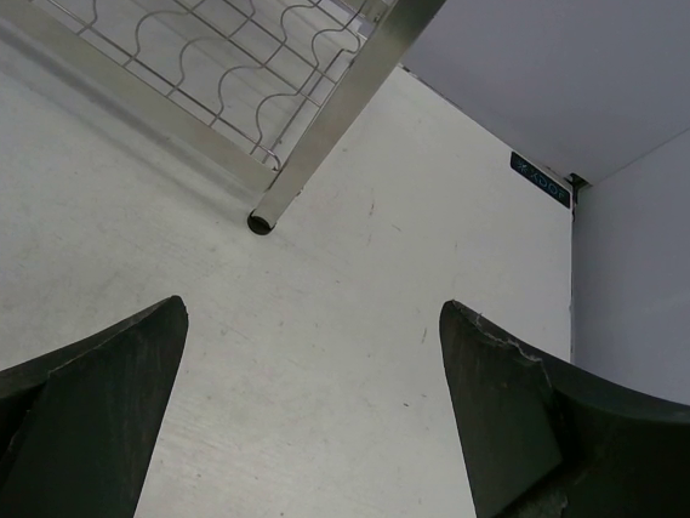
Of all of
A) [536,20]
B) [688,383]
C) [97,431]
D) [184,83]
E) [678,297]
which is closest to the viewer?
[97,431]

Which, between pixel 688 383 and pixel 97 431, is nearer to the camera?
pixel 97 431

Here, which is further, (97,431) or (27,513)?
(97,431)

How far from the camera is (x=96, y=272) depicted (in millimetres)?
325

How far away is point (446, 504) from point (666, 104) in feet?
1.751

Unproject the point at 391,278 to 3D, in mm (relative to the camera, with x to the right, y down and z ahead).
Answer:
(43, 18, 452)

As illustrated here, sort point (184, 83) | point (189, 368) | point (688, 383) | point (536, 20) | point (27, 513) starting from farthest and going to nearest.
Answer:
point (536, 20) → point (688, 383) → point (184, 83) → point (189, 368) → point (27, 513)

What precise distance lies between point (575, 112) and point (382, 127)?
0.894 feet

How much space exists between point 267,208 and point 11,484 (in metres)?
0.327

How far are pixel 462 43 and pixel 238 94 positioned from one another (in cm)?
30.1

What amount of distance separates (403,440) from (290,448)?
10.0 centimetres

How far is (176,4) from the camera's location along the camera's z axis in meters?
0.455

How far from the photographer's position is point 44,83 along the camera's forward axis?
1.186ft

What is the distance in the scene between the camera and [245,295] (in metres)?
0.373

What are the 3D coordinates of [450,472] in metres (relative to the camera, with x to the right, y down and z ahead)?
(0.088, 0.178, 0.398)

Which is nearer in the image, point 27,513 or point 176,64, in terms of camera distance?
point 27,513

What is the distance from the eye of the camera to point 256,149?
17.03 inches

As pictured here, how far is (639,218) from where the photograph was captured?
599 millimetres

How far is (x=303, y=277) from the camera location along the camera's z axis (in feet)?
1.332

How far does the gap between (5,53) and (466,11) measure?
1.538ft

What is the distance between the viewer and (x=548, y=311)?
0.547 meters

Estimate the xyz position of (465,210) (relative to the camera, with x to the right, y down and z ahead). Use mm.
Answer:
(137, -55, 548)

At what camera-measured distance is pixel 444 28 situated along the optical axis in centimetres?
57.5
